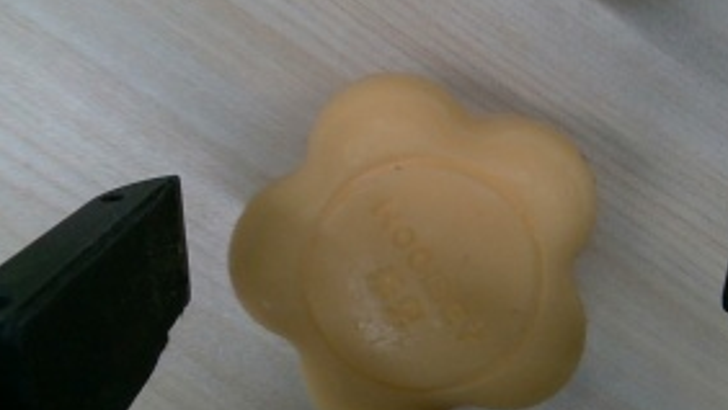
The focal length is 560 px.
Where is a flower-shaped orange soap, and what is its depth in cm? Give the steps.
Position in the image: (406, 248)
Opposite edges: (251, 204), (584, 330)
Size in the image = sqrt((584 - 251)^2 + (330 - 204)^2) = 356 px
Actual size: about 5.9 cm
Depth = focal length * actual size / size in the image = 560 * 5.9 / 356 = 9.3 cm
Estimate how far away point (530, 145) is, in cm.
9.1
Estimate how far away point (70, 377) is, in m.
0.062
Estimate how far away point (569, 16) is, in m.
0.119
